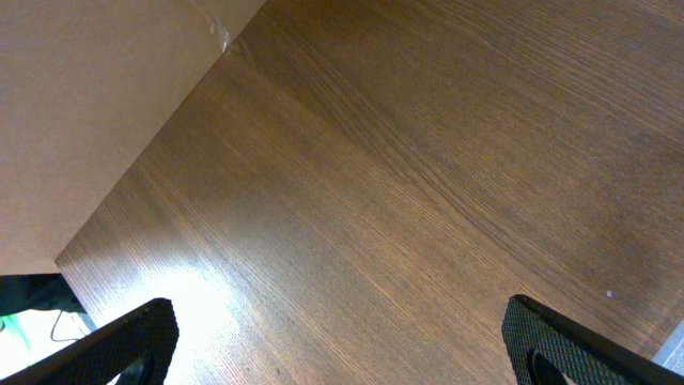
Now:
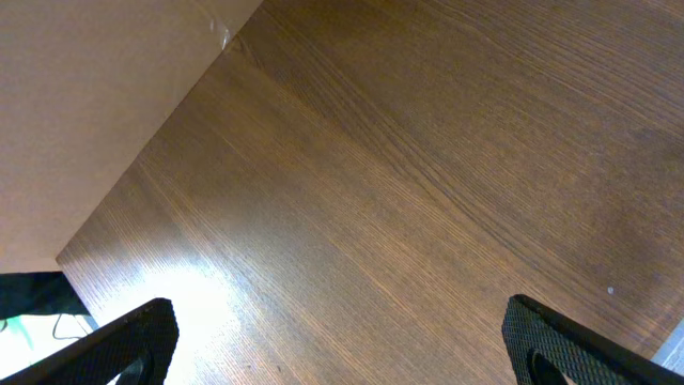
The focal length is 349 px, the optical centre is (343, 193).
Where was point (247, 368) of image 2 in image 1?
[246, 370]
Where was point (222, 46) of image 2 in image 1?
[223, 49]
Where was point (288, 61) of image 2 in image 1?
[288, 64]
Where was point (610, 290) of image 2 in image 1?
[609, 293]
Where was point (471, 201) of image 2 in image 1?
[470, 204]
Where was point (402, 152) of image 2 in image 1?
[401, 155]
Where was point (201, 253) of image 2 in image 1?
[200, 256]
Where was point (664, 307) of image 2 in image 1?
[662, 310]
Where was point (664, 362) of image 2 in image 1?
[663, 363]
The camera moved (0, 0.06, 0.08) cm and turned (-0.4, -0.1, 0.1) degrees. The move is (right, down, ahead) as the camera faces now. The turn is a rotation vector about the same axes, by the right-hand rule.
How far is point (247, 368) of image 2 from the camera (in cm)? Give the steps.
In image 1: (246, 370)
Lens distortion: small
With the camera's turn undone = (246, 370) rotated by (0.4, 0.1, -0.1) degrees = (247, 367)
Shift in y = 367 - 368 = -1 px, too small to triangulate
Depth: about 37.2 cm
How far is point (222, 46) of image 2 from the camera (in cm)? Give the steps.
In image 1: (223, 49)
Lens distortion: small
With the camera's turn undone = (223, 49) rotated by (0.4, 0.1, -0.1) degrees = (223, 46)
Shift in x = 223 - 222 = 1 px, too small to triangulate
Depth: about 46.5 cm
